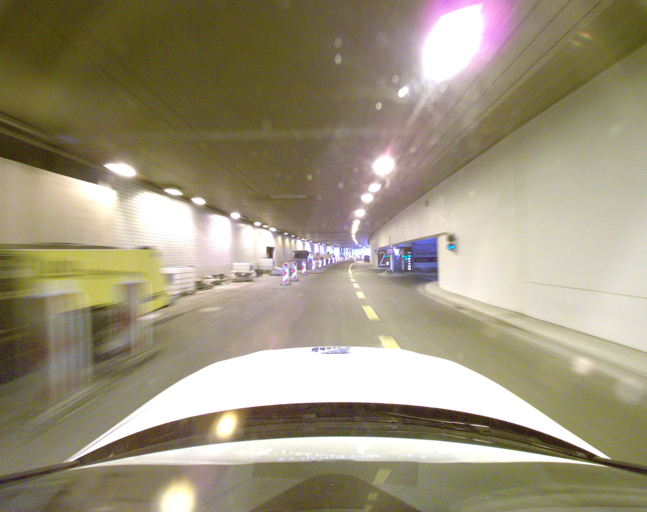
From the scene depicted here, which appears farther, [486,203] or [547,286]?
[486,203]

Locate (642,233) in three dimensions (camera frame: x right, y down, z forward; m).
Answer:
(4.50, -0.29, 3.47)

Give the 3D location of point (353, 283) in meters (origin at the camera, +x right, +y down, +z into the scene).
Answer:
(1.47, 1.60, 13.75)

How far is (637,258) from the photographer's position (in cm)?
354

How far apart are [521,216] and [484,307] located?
246 cm

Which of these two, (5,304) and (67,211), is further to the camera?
(67,211)

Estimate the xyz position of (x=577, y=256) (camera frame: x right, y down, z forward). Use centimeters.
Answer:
(453, 3, 441)

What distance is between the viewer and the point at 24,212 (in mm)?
5699

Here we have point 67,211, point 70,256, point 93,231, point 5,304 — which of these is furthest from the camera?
point 93,231

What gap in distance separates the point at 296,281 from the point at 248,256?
22.0 feet

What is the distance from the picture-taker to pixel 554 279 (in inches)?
192

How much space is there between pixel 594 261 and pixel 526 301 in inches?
67.7

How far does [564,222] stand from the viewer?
462 centimetres

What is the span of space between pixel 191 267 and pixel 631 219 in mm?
12189

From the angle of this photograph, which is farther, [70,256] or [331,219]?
[331,219]

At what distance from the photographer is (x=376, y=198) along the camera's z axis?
11.8 m

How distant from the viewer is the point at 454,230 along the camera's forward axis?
8880mm

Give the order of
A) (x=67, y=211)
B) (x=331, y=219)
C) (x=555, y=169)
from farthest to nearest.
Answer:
(x=331, y=219) → (x=67, y=211) → (x=555, y=169)

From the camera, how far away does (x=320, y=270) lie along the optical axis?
2660cm

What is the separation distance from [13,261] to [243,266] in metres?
13.5

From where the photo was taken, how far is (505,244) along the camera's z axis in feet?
20.4

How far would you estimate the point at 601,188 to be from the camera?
3.97 meters

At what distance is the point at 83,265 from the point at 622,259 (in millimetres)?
8080
